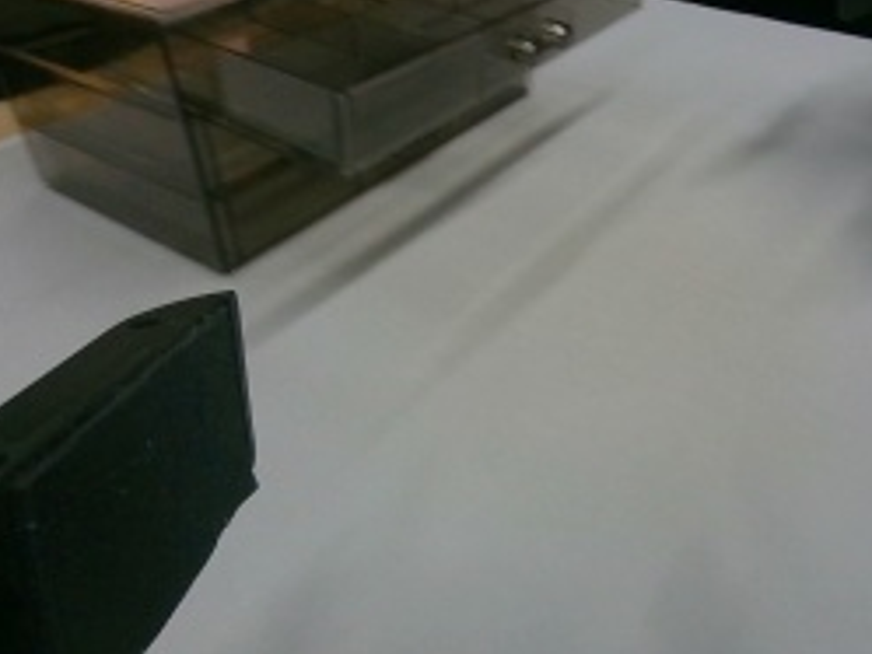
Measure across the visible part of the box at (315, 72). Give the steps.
Actual size ~ 29.3 cm
Opposite edges: (23, 128), (629, 13)
Size in the image = sqrt((629 - 23)**2 + (128 - 13)**2) = 617 px
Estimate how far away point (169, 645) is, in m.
0.197
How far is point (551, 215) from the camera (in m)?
0.369
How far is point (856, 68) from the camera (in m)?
0.535
